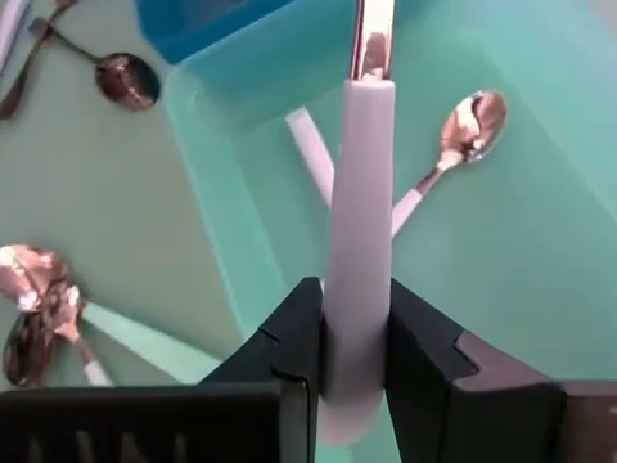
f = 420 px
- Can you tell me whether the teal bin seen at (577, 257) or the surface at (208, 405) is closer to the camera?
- Going with the surface at (208, 405).
